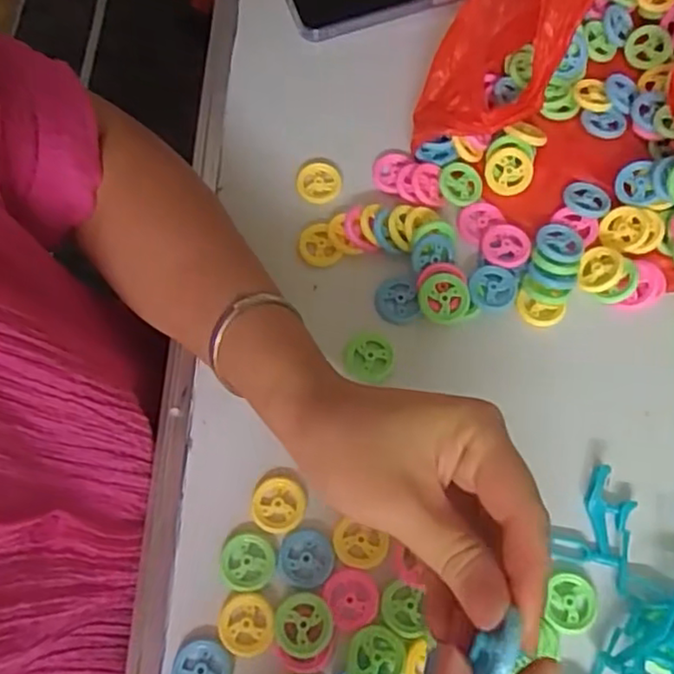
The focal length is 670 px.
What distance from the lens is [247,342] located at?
313 millimetres

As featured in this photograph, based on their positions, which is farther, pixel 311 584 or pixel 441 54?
pixel 441 54

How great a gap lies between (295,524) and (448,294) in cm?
15.7

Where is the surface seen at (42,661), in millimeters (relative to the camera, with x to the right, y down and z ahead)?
(-148, 164, 336)

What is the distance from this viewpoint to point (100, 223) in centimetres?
36.3

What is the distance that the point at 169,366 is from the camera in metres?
0.39

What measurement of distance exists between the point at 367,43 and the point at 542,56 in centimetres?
15.8

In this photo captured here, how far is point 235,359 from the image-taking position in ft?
1.04

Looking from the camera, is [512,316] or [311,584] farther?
[512,316]

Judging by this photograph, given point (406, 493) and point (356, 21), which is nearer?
point (406, 493)

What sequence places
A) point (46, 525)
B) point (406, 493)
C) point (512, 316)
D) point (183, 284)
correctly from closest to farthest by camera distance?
point (406, 493) → point (46, 525) → point (183, 284) → point (512, 316)

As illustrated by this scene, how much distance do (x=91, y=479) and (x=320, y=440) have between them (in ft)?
0.47

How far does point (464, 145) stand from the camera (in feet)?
1.42

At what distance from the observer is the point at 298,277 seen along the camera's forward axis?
0.42m

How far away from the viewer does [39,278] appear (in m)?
0.33

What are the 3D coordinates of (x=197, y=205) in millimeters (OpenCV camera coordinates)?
(-77, -73, 371)

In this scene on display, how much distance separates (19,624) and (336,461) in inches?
6.59

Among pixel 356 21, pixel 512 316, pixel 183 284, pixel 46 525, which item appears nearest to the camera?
pixel 46 525

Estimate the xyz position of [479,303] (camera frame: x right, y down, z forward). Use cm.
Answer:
(8.5, -2.0, 39.8)

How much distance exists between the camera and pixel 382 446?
26.3 cm

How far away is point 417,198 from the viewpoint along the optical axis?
0.43 m

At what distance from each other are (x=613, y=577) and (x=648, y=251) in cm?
19.3

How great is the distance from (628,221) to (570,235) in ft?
0.12
